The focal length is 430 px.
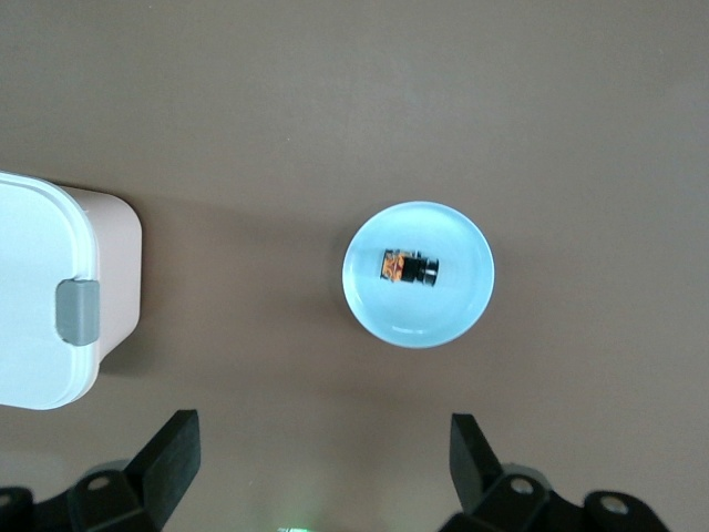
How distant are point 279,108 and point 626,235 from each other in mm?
443

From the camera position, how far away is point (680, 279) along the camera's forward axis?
20.60 inches

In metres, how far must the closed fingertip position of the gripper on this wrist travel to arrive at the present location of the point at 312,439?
0.477

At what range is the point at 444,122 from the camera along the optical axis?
1.631 ft

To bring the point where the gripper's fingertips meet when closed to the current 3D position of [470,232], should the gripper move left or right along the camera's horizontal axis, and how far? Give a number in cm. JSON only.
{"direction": "right", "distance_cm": 14.6}

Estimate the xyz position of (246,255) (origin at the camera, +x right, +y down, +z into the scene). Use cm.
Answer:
(-14.1, -1.6, 54.7)

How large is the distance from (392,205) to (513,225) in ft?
0.488

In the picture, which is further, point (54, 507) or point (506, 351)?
point (506, 351)

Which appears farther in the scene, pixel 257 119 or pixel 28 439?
pixel 28 439

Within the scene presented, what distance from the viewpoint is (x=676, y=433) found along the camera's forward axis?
57.0 centimetres

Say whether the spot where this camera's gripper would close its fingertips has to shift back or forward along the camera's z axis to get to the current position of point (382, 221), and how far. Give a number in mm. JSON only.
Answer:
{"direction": "forward", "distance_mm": 352}

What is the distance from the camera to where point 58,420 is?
619 mm

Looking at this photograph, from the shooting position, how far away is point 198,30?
489mm

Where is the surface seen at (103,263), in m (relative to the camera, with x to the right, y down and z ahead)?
(-0.262, -0.005, 0.440)

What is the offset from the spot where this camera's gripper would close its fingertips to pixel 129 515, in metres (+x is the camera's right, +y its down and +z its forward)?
(-0.036, -0.009, -0.077)

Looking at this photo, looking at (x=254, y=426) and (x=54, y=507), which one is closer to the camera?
(x=54, y=507)

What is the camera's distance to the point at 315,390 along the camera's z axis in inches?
23.01

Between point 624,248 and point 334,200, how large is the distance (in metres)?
0.359

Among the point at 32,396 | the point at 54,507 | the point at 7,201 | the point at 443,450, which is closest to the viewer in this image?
the point at 54,507

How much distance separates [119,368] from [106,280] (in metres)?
0.202

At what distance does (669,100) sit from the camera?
47.8cm

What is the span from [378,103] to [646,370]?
1.580 ft

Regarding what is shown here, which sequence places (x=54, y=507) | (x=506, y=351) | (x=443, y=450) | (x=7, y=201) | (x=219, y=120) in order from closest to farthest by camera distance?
(x=54, y=507) → (x=7, y=201) → (x=219, y=120) → (x=506, y=351) → (x=443, y=450)

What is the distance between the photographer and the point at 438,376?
57.0 cm

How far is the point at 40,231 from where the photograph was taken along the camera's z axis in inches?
15.32

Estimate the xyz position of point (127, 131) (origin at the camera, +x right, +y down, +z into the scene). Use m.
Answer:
(-0.280, -0.167, 0.519)

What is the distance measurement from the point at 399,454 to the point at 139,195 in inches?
19.31
